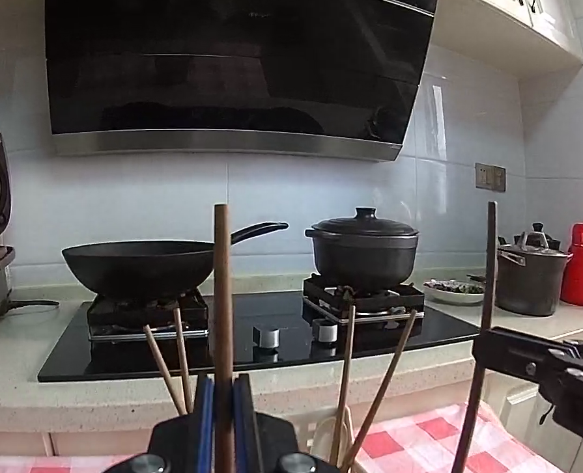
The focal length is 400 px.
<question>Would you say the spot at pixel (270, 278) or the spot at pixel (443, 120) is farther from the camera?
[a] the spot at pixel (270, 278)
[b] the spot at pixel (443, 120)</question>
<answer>[b] the spot at pixel (443, 120)</answer>
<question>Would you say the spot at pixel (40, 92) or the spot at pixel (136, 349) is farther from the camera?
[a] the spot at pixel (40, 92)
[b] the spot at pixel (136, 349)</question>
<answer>[a] the spot at pixel (40, 92)</answer>
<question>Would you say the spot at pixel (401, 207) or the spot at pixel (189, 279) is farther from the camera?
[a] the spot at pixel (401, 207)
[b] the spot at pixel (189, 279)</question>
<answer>[a] the spot at pixel (401, 207)</answer>
